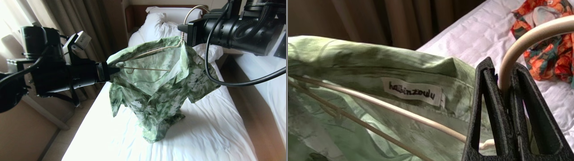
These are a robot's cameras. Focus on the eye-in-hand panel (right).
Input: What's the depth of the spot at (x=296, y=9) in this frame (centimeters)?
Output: 162.7 centimeters or so.
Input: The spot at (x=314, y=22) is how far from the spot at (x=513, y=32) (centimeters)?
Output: Just about 119.3 centimeters.
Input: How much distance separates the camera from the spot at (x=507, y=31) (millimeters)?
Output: Around 1033 millimeters.
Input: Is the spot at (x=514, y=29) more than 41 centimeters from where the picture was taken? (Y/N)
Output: Y
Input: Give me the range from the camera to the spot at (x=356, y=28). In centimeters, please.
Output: Somewhere near 184.1 centimeters.
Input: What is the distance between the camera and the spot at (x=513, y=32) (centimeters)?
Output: It's about 100.8 centimeters away.
